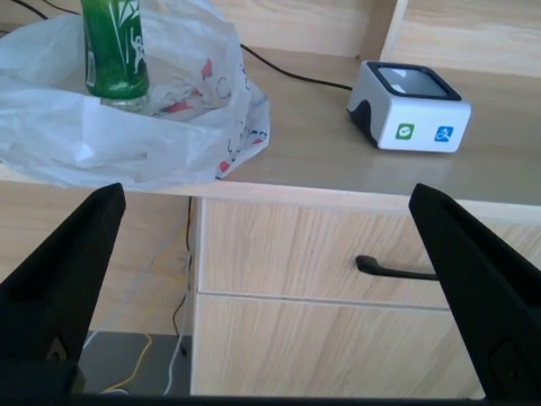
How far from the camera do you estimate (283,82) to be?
0.530 metres

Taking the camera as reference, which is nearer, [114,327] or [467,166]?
[467,166]

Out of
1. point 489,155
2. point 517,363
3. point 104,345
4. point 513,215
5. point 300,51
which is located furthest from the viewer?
point 104,345

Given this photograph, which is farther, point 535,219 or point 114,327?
point 114,327

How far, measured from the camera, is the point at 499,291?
0.292ft

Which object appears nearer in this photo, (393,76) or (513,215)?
(513,215)

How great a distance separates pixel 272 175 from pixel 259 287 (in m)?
0.116

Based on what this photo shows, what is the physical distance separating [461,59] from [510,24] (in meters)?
0.088

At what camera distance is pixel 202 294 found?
37.1cm

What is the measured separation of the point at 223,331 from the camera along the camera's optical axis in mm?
404

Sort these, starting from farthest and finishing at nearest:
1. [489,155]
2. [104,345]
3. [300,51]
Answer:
1. [104,345]
2. [300,51]
3. [489,155]

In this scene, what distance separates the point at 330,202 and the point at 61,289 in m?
0.246

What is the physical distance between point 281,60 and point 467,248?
1.899 ft

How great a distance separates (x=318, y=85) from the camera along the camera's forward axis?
53.8cm

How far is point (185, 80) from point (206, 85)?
1.71 inches

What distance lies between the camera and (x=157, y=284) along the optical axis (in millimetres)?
953

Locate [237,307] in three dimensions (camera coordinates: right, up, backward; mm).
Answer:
(-36, -110, -381)

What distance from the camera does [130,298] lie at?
3.221ft

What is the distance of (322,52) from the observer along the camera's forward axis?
688mm

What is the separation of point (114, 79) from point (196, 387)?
1.301 feet

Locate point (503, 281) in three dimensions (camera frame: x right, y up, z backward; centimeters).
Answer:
(5.5, -1.9, -9.1)

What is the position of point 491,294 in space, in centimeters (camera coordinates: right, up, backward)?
(5.3, -2.2, -9.1)

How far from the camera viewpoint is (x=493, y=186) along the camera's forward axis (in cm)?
35.7
